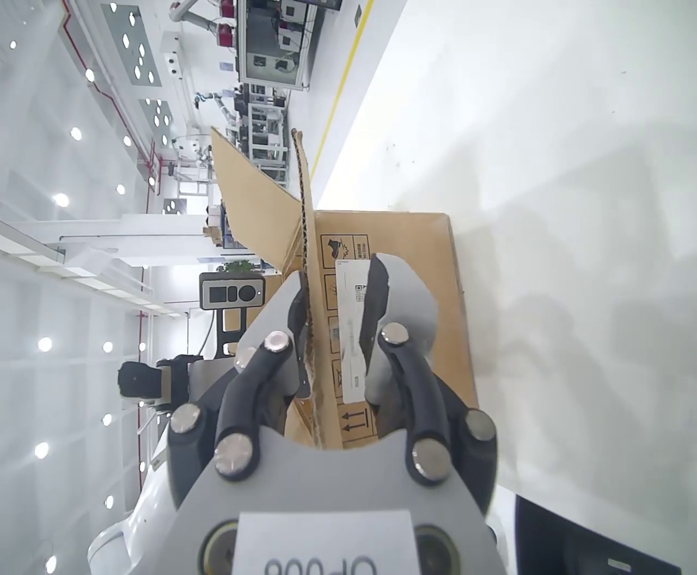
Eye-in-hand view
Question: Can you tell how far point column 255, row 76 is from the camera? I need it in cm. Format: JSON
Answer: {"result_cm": 304.8}

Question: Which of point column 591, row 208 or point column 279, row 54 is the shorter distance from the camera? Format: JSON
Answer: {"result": "point column 591, row 208"}

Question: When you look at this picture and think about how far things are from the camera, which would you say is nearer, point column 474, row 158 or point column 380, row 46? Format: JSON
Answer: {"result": "point column 474, row 158"}

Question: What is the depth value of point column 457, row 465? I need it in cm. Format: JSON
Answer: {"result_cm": 6.0}

